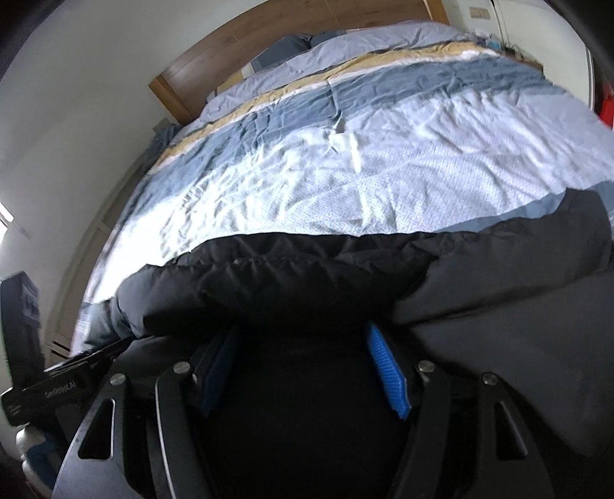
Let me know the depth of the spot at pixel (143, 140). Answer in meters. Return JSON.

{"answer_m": 1.373}

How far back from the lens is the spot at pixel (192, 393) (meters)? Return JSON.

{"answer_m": 0.062}

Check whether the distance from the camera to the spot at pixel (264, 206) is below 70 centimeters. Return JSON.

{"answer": true}

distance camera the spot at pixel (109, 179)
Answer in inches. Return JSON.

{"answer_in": 44.5}

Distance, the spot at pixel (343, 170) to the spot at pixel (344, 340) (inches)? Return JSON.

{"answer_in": 9.7}

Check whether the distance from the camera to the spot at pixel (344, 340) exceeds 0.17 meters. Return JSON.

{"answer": false}

